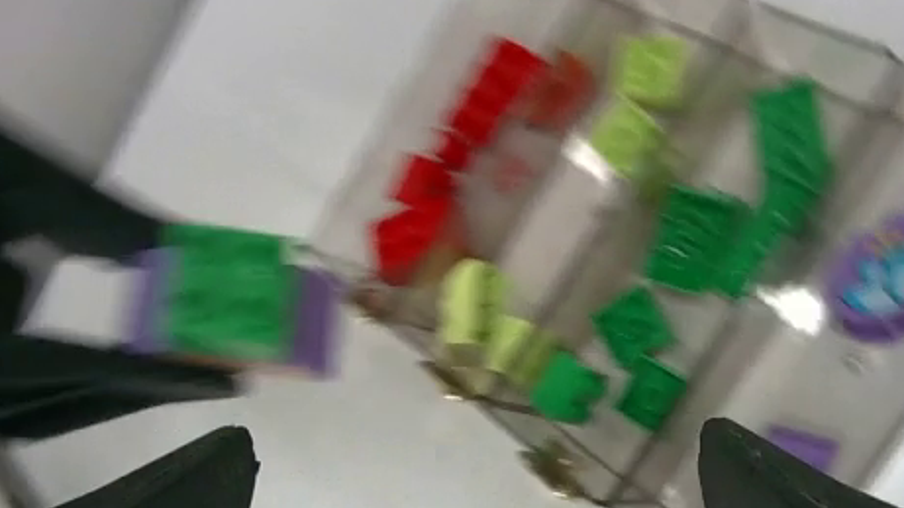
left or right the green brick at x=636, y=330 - right
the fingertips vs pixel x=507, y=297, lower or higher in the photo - lower
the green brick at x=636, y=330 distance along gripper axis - 17.4 centimetres
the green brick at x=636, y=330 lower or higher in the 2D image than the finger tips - higher
